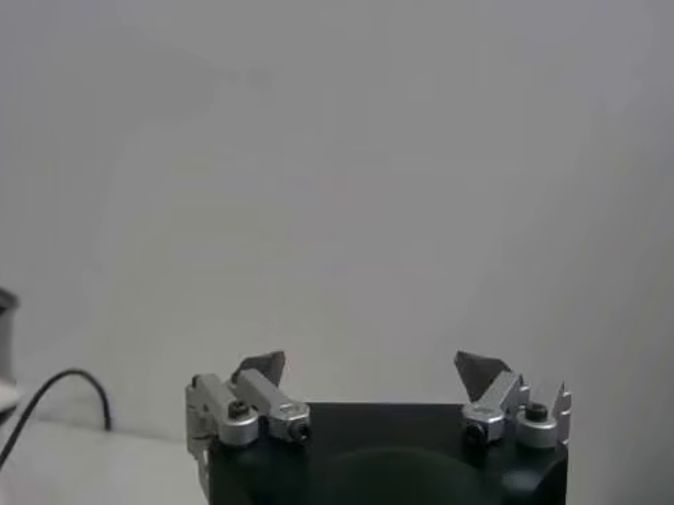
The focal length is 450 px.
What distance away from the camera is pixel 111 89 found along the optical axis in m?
0.557

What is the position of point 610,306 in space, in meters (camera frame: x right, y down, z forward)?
(0.293, 0.058, 0.469)

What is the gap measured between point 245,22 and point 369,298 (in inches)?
13.68

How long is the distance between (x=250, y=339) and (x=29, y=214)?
1.106 feet

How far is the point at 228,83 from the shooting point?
52.8 centimetres

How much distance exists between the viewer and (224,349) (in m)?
0.558

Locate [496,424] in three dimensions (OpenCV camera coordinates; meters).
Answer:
(0.051, 0.055, 0.141)

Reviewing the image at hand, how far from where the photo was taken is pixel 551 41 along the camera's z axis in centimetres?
45.5

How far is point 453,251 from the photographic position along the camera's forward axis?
1.624ft

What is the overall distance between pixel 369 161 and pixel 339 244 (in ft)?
0.331

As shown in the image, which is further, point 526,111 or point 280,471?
point 526,111

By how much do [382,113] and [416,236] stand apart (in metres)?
0.142

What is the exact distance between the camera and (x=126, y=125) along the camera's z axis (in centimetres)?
55.8

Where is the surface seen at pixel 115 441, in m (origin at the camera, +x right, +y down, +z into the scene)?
(-0.277, 0.237, 0.569)

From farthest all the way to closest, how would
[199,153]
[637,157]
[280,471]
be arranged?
[199,153]
[637,157]
[280,471]

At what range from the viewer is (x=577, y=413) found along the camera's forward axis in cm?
48.7

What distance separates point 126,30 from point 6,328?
404 mm

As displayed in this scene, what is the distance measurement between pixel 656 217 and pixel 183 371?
569 mm

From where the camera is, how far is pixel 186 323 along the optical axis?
565mm

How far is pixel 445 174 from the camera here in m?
0.488

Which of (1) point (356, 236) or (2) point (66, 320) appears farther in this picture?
(2) point (66, 320)

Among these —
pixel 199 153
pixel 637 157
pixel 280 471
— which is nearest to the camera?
pixel 280 471

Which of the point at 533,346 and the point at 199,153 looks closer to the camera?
the point at 533,346
